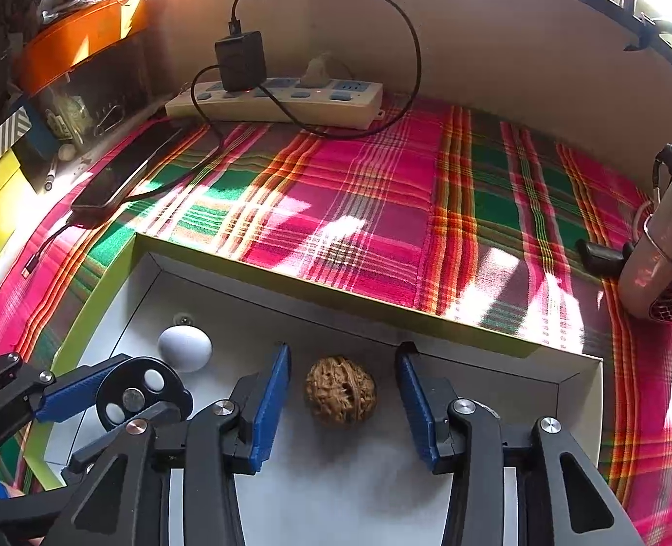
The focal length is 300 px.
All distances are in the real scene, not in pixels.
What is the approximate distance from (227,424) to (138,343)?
0.336ft

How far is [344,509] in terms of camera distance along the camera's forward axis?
0.094 meters

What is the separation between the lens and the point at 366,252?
6.65 inches

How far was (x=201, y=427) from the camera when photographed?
6.7 centimetres

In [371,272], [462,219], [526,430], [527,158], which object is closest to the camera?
[526,430]

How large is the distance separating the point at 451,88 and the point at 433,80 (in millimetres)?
23

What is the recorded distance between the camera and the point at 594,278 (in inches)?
6.16

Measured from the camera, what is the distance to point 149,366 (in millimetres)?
107

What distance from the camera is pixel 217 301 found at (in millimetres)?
150

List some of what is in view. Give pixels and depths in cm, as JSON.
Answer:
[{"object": "box", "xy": [440, 333], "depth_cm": 11.1}]

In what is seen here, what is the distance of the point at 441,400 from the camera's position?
0.080m

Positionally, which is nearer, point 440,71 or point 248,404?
point 248,404

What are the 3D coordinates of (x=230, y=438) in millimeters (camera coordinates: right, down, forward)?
(-29, 45, 69)

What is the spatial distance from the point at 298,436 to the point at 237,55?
33.6 cm

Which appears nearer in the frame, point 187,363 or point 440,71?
point 187,363

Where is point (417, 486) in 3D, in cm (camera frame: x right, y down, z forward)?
(3.4, 8.9, 9.8)

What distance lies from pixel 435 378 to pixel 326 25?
38.2cm

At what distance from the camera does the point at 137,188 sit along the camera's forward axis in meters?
0.221
